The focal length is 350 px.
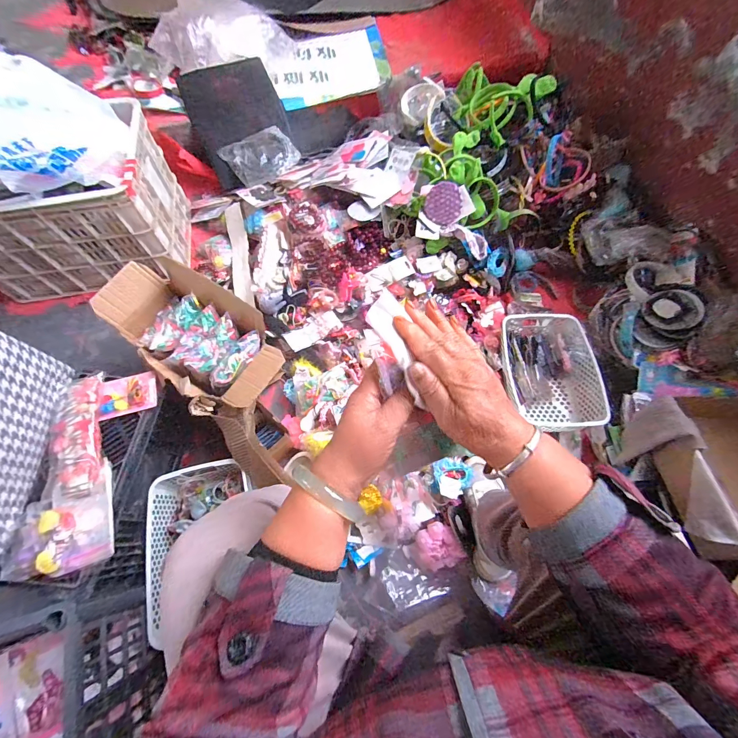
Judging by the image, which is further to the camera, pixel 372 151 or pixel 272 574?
pixel 372 151

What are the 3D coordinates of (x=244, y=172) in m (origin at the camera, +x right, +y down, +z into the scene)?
(-0.382, -0.607, 1.070)

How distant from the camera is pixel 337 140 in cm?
119.1

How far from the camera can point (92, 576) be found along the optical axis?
574 mm

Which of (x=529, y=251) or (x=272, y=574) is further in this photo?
(x=529, y=251)

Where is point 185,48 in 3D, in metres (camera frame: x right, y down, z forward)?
(-0.578, -1.009, 1.094)

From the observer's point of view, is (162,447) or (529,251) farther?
(529,251)

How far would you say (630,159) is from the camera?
1117 millimetres

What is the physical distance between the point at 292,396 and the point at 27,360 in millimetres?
475

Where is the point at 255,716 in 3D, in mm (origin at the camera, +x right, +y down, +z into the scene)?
(-77, 234, 234)

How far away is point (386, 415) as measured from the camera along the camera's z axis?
0.295m

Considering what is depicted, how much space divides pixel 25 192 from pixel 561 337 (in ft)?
4.170

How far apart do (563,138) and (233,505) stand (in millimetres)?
1201

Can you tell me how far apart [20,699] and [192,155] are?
4.383ft

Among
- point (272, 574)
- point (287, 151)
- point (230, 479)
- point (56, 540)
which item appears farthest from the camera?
point (287, 151)

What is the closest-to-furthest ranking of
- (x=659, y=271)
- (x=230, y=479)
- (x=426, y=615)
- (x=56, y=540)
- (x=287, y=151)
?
1. (x=56, y=540)
2. (x=426, y=615)
3. (x=230, y=479)
4. (x=659, y=271)
5. (x=287, y=151)

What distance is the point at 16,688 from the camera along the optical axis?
1.900 ft

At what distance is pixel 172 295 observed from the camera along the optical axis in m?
0.808

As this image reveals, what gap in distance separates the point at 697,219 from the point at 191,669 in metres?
1.450

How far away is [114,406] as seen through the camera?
2.180ft

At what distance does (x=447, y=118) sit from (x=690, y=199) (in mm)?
736

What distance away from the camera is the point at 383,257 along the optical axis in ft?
3.252

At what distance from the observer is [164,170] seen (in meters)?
1.002
